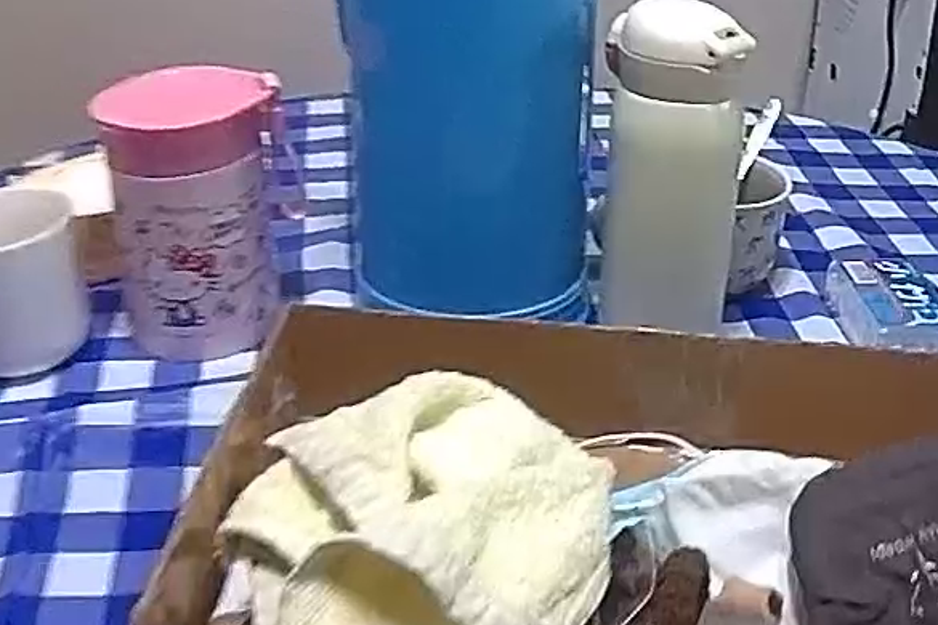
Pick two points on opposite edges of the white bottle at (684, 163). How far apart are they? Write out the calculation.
Actual span ≈ 6.4 cm
Edge pixels: (609, 158), (737, 168)
Span in the image = sqrt((737 - 609)^2 + (168 - 158)^2) = 128 px
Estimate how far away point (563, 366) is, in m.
0.548
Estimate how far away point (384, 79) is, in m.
0.558
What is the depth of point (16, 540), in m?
0.507
